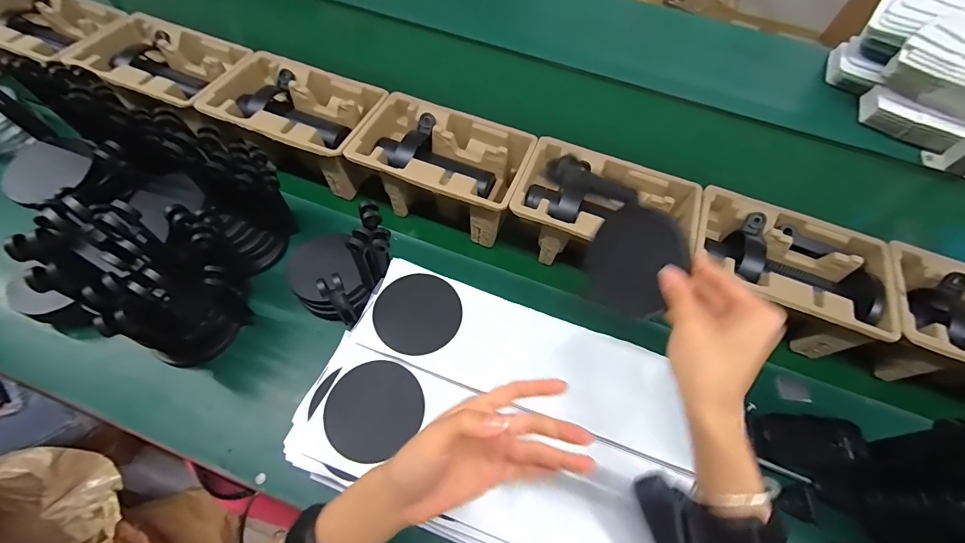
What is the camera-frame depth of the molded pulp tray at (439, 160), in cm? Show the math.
Opposite edges: (350, 140), (511, 197)
Real size across the view ≈ 24.8 cm
Size in pixels = √((511 - 350)² + (197 - 140)²) = 171 px
Focal length ≈ 410 px
Depth = focal length · real size / size in pixels = 410 · 24.8 / 171 = 59.5 cm
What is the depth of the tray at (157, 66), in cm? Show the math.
Opposite edges: (61, 60), (251, 51)
Real size across the view ≈ 29.5 cm
Size in pixels = √((251 - 61)² + (60 - 51)²) = 190 px
Depth = focal length · real size / size in pixels = 410 · 29.5 / 190 = 63.7 cm
